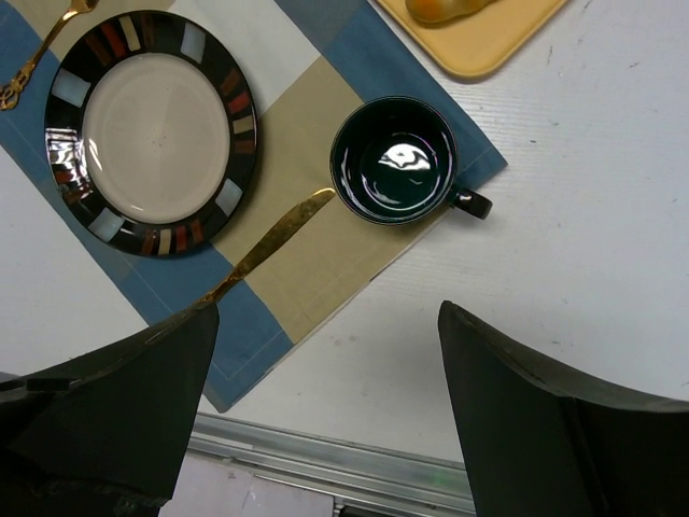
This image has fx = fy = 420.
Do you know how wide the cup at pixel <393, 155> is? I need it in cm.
8.9cm
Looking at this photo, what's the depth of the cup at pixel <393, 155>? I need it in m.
0.365m
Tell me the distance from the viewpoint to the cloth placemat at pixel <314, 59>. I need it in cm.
37.3cm
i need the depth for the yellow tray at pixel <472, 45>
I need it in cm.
34.7cm
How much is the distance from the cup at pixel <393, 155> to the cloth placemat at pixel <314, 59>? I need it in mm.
112mm
